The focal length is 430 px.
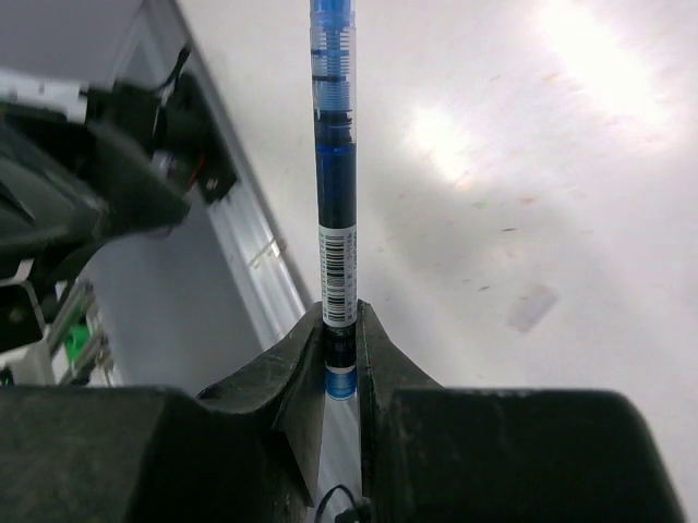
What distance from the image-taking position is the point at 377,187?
0.419 metres

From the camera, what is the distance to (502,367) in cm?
34.9

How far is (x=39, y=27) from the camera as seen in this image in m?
0.659

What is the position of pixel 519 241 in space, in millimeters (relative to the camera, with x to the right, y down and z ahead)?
(128, -14, 337)

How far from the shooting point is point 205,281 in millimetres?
606

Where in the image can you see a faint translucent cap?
(532, 307)

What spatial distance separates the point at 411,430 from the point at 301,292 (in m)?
0.461

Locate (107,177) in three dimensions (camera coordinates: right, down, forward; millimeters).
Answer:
(-130, -43, 222)

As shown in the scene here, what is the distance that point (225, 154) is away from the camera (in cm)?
55.8

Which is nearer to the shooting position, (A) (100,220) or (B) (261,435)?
(B) (261,435)

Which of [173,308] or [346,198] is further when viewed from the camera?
[173,308]

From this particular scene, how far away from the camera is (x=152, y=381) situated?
71.8cm

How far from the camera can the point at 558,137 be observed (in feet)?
1.039

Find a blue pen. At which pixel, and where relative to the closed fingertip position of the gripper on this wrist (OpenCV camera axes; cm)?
(334, 163), offset (0.0, -3.9, -5.5)

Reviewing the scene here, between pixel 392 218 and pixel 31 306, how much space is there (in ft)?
0.943

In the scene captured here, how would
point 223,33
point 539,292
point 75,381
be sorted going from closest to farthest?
point 539,292
point 223,33
point 75,381

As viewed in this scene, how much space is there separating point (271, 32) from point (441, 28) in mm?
234

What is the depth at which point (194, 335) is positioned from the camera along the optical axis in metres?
0.630

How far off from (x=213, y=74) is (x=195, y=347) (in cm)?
38.8
